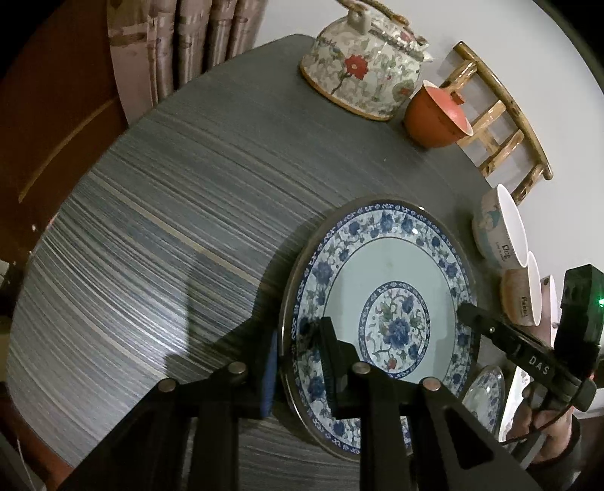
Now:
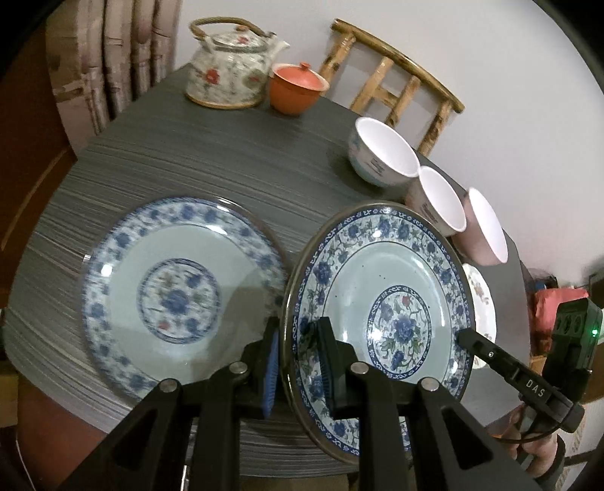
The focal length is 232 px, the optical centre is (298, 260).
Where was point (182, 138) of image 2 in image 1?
[307, 140]
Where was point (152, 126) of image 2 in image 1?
[259, 106]
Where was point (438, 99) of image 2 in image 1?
[532, 160]
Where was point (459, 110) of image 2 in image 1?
[548, 178]
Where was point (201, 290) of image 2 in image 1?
hidden
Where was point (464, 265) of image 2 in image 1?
hidden
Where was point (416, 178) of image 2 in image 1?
[523, 265]
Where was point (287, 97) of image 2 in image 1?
[433, 129]
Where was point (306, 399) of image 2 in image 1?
on the gripper
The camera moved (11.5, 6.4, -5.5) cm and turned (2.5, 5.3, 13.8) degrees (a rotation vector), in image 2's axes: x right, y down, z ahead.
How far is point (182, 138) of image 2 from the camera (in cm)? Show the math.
In image 1: (307, 140)
Lens distortion: too large to triangulate
Depth by eye ~ 24.0 cm
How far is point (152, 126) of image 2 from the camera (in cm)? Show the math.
In image 1: (259, 106)
Lens distortion: too large to triangulate
Depth by eye ~ 22.9 cm
